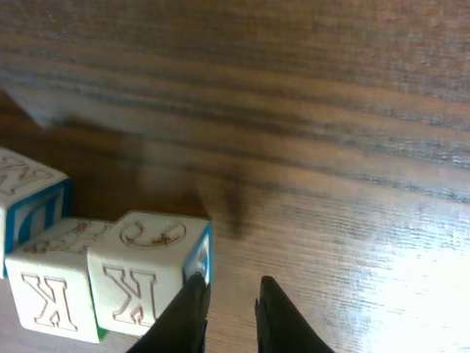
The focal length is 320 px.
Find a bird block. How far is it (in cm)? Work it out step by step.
Location: (47, 264)
Endpoints: (54, 333), (58, 222)
Apparent size = sqrt((58 - 54)^2 + (333 - 222)^2) = 111 px
Physical size: about 3.7 cm
Distance = focal length * physical size / apparent size = 320 * 3.7 / 111 = 10.7 cm
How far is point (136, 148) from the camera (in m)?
0.111
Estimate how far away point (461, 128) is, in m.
0.088
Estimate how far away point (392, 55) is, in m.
0.086
